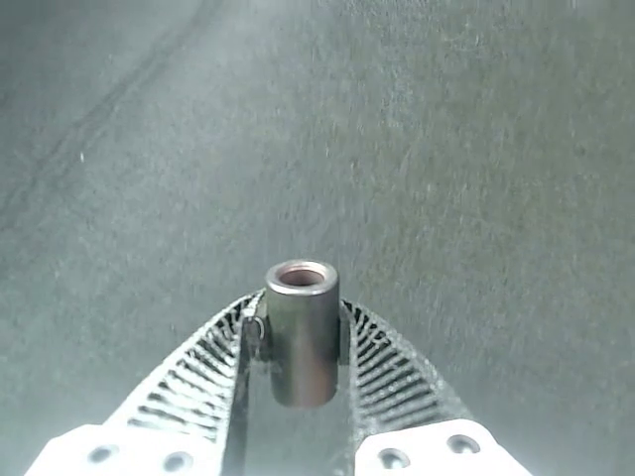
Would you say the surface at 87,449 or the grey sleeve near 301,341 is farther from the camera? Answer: grey sleeve near 301,341
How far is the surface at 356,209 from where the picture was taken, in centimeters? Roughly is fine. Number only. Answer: 21
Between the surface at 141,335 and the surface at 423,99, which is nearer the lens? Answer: surface at 141,335
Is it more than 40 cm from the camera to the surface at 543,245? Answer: No.
